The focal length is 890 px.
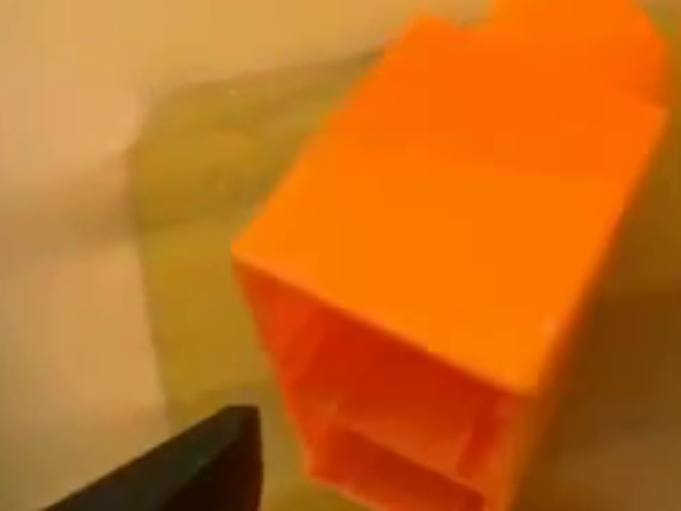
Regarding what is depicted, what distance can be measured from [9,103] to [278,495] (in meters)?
0.085

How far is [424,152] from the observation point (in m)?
0.092

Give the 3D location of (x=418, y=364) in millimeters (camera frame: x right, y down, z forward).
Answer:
(8, 11, 91)

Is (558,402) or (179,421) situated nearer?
(558,402)

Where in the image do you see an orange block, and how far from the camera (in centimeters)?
[451, 276], 8.5 centimeters

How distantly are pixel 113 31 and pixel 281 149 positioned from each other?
3.6 cm

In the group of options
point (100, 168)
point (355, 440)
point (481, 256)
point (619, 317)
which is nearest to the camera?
point (481, 256)

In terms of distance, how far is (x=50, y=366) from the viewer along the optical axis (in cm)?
17.4

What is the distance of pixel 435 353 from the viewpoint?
0.268ft

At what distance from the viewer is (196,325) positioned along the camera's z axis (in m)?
0.160

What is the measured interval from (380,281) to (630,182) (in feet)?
0.091

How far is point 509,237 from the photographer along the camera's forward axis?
0.086 metres

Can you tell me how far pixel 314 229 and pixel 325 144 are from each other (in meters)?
0.010

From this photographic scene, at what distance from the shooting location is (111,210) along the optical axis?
6.41 inches

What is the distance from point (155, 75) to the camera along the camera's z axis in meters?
0.155

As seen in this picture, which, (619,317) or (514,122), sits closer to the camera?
(514,122)

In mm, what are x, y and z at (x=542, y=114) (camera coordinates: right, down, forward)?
(22, -15, 94)

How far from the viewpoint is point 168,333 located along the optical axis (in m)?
0.162
